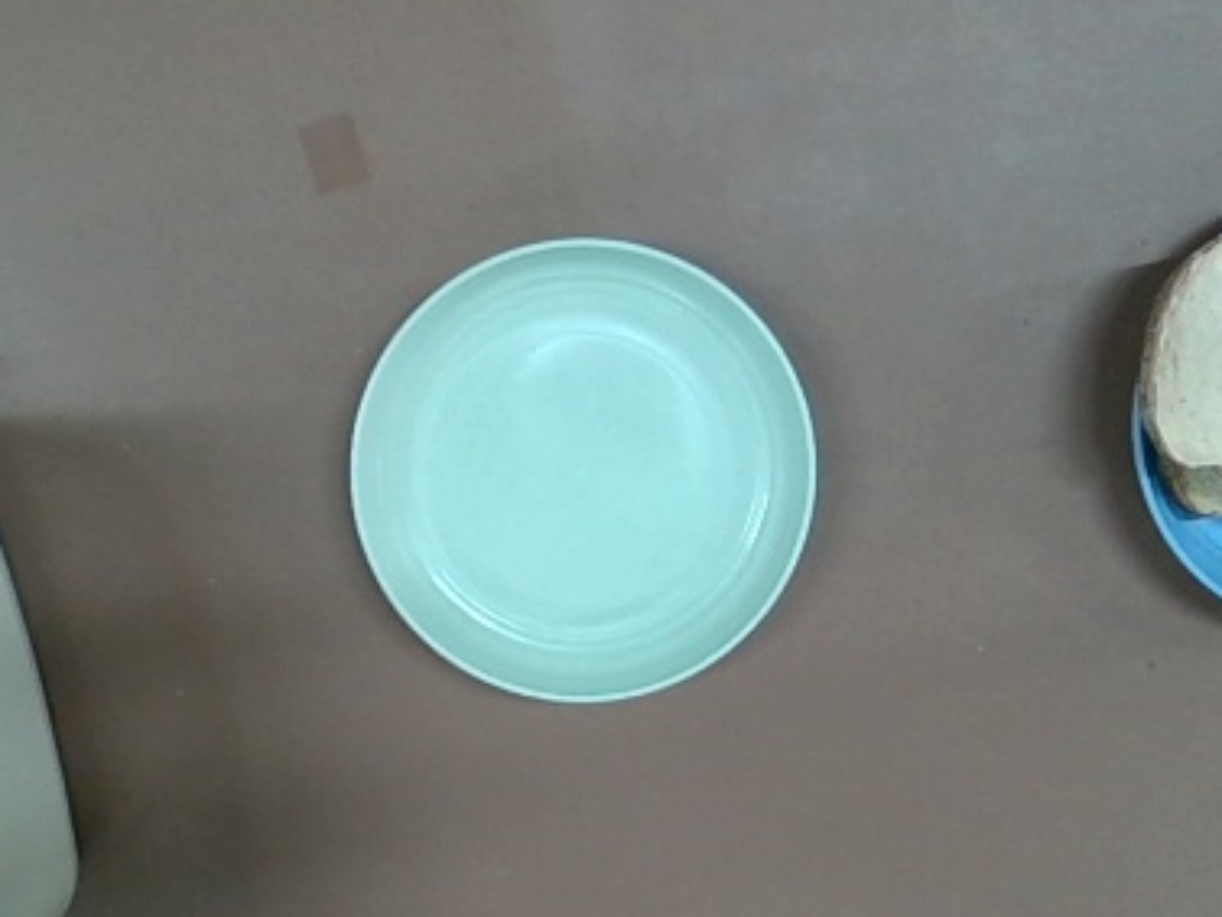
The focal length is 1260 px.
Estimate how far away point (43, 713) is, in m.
0.559
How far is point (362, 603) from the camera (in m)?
0.573
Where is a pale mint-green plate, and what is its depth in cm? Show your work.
Pixel: (583, 460)
Edges: (352, 471), (814, 471)
Size in the image = 814 - 352 = 462 px
Real size ≈ 19.8 cm
Distance from the camera = focal length * real size / size in the image = 1260 * 19.8 / 462 = 54.0 cm
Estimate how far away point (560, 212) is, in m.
0.546
